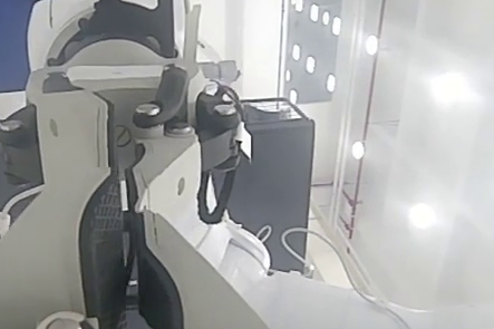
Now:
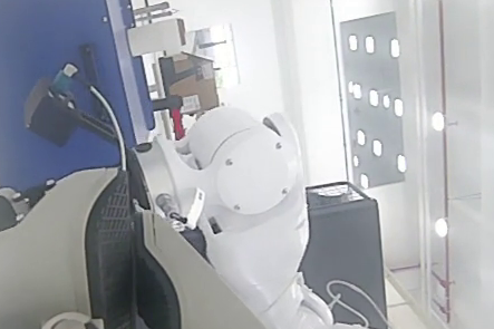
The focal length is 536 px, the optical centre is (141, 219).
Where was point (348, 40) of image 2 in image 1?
out of view
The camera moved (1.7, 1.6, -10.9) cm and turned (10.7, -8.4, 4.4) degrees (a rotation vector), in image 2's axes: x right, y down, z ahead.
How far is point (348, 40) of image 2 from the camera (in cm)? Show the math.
Same point in image 1: out of view, so can't triangulate
Depth ≈ 645.2 cm
